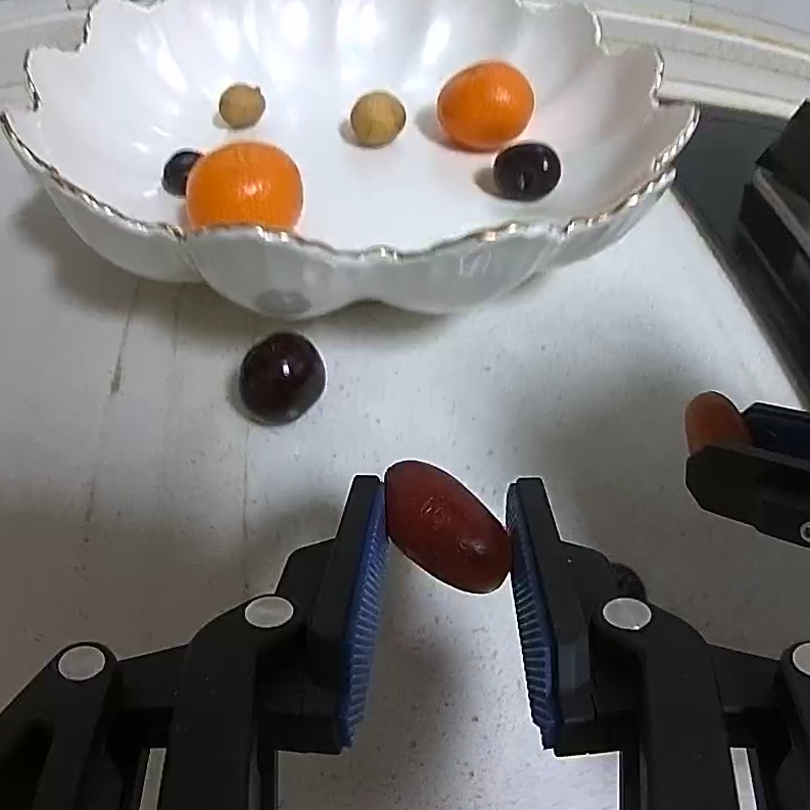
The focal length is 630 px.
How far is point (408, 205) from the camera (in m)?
0.265
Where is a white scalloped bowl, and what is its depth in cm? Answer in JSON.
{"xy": [399, 225], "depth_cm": 25.5}
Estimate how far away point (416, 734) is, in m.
0.134
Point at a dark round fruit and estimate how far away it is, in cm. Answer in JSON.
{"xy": [280, 376], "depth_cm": 18.1}
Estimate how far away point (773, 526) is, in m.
0.121
